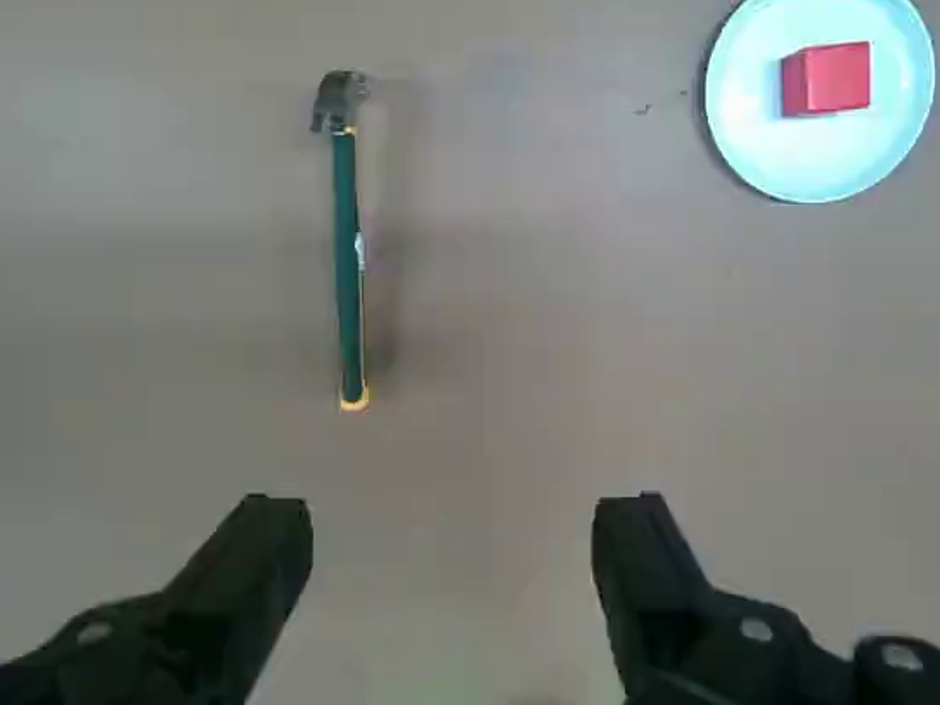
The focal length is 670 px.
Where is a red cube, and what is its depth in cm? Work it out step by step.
Position in the image: (826, 80)
Edge pixels: (822, 45), (829, 111)
Size in pixels = √((829 − 822)² + (111 − 45)²) = 66 px
Real size ≈ 4.9 cm
Depth = focal length × real size / size in pixels = 670 × 4.9 / 66 = 49.7 cm
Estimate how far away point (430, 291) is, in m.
0.591
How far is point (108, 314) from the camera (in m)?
0.598
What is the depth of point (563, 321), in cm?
59.4
